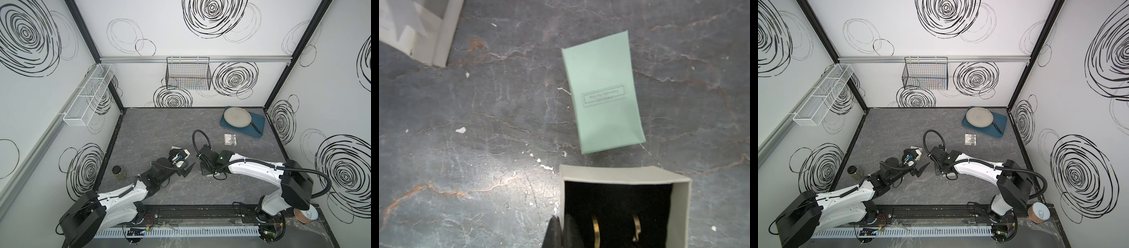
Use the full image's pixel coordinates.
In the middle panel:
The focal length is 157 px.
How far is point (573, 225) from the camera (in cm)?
8.4
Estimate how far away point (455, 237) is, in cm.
18.1
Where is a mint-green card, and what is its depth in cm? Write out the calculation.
Position in the image: (603, 92)
Opposite edges: (572, 99), (634, 86)
Apparent size = √((634 − 572)² + (99 − 86)²) = 63 px
Actual size ≈ 4.8 cm
Distance from the camera = focal length × actual size / apparent size = 157 × 4.8 / 63 = 12.0 cm
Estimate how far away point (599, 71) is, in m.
0.121
